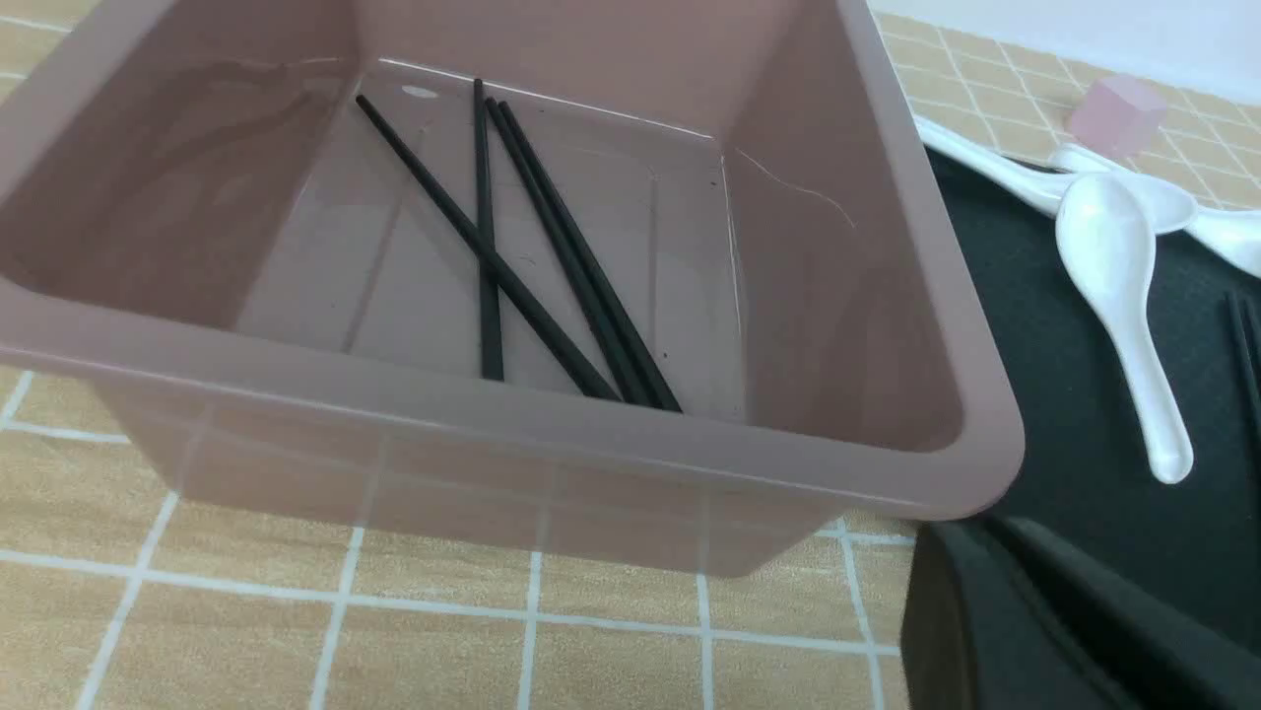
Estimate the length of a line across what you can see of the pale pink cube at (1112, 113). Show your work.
True span ~ 4.7 cm
Edge pixels: (1085, 95), (1150, 139)
Span in the image = sqrt((1150 - 1085)**2 + (139 - 95)**2) = 78 px
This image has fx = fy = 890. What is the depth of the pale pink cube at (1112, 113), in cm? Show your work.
Depth = focal length * true span / span in the image = 890 * 4.7 / 78 = 53.6 cm
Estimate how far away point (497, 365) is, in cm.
28.9
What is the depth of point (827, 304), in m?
0.28
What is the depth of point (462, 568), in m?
0.24
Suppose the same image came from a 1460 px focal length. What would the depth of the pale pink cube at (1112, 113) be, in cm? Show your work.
Depth = focal length * true span / span in the image = 1460 * 4.7 / 78 = 88.0 cm
